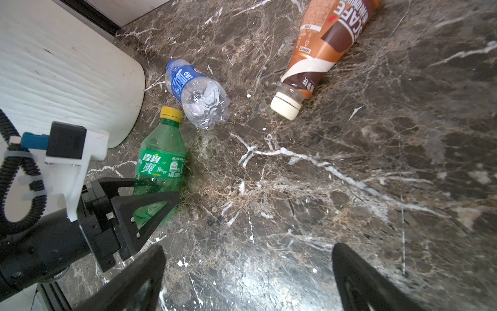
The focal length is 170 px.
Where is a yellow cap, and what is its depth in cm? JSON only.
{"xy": [171, 113], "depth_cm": 25.1}
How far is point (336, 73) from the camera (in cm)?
19.4
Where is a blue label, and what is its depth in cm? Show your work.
Pixel: (187, 72)
Endpoints: (172, 91), (194, 67)
Size in the image = √((194 − 172)² + (91 − 67)²) = 33 px
True size ≈ 4.6 cm
Depth = focal length × true size / size in the image = 170 × 4.6 / 33 = 23.7 cm
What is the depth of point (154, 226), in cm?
22.4
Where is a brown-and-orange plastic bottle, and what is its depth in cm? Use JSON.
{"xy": [335, 20], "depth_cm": 16.5}
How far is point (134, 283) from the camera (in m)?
0.07
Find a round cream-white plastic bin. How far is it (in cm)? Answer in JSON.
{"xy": [70, 79], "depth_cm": 28.9}
